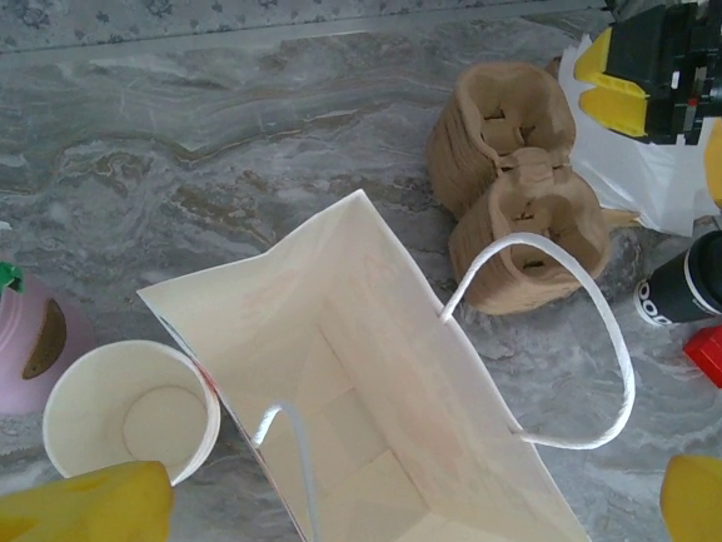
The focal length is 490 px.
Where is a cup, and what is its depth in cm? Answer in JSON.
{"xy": [721, 276], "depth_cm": 47.2}
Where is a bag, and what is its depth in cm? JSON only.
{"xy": [432, 501], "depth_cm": 43.5}
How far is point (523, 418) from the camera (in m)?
0.507
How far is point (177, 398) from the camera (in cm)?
38.0
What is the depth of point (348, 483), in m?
0.448
